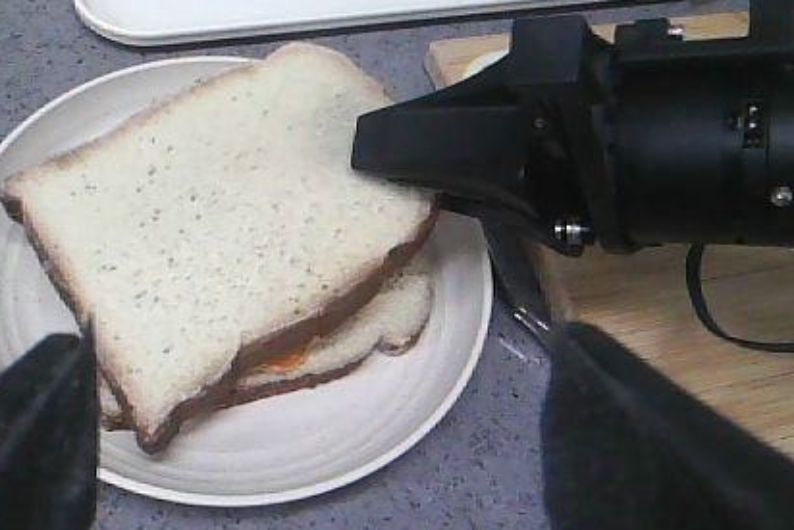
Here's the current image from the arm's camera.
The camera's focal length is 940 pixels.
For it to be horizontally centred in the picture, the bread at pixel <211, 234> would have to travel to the right.
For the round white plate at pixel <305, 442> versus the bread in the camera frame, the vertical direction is down.
